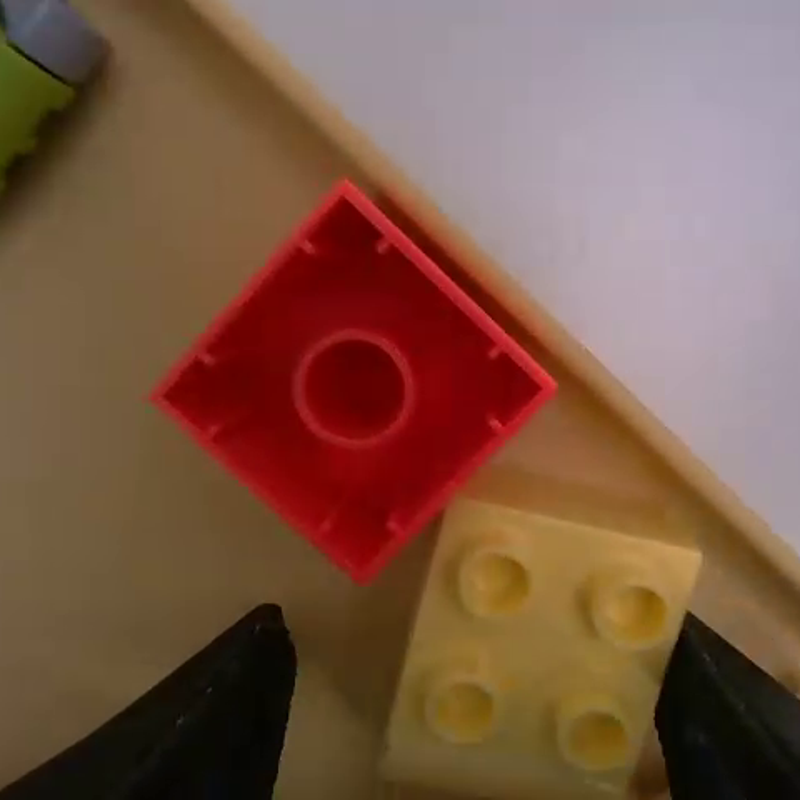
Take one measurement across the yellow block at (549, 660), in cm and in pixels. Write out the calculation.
Actual size ≈ 3.0 cm
Opposite edges: (415, 626), (658, 689)
Size in pixels = sqrt((658 - 415)^2 + (689 - 626)^2) = 251 px
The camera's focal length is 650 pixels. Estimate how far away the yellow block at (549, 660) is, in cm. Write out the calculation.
Depth = focal length * actual size / size in pixels = 650 * 3.0 / 251 = 7.8 cm
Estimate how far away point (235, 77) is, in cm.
8.6
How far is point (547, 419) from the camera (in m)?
0.094
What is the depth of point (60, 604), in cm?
9.9
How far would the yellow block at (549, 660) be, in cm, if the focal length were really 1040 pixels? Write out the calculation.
Depth = focal length * actual size / size in pixels = 1040 * 3.0 / 251 = 12.4 cm
